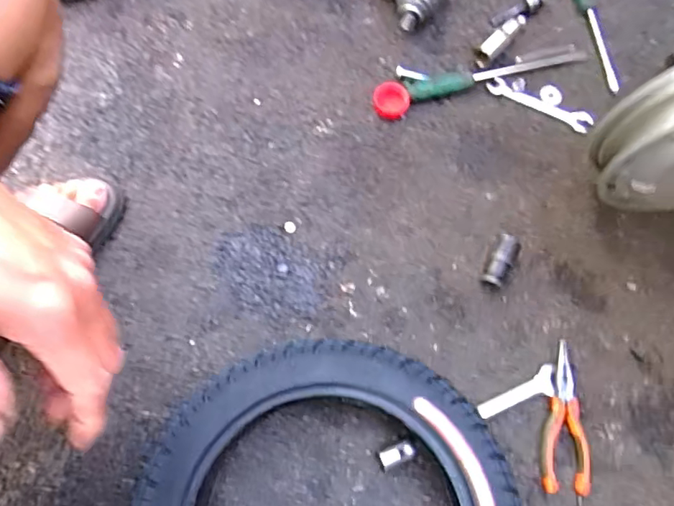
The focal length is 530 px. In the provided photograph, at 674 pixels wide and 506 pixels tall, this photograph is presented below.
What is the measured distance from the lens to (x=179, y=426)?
1.659 feet

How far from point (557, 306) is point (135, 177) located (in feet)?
1.76

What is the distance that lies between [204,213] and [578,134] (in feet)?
1.60

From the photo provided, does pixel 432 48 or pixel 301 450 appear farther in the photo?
pixel 432 48

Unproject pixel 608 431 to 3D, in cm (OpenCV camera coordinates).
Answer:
(29.7, 19.5, 57.5)

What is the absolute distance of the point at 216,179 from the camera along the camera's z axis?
2.162 ft

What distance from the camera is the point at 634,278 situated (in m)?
0.63

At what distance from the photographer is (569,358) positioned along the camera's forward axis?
1.919 feet

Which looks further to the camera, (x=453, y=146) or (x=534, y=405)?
(x=453, y=146)

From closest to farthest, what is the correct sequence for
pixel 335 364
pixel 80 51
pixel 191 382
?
pixel 335 364 < pixel 191 382 < pixel 80 51

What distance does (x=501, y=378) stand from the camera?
0.59 metres

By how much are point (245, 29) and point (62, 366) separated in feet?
1.96

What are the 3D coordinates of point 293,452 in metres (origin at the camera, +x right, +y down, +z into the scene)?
(-0.046, 0.212, 0.560)

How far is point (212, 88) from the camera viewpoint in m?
0.70

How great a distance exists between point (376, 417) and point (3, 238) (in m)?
0.43

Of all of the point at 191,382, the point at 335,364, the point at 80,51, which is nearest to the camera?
the point at 335,364

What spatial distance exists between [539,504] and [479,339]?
0.18 m

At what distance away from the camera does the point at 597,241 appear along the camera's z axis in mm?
638

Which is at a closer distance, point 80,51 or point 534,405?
point 534,405

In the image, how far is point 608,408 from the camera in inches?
22.95

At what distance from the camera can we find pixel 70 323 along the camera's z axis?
0.26 meters

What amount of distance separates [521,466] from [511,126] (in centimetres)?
41.7

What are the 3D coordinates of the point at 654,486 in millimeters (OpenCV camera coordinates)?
(335, 247, 556)
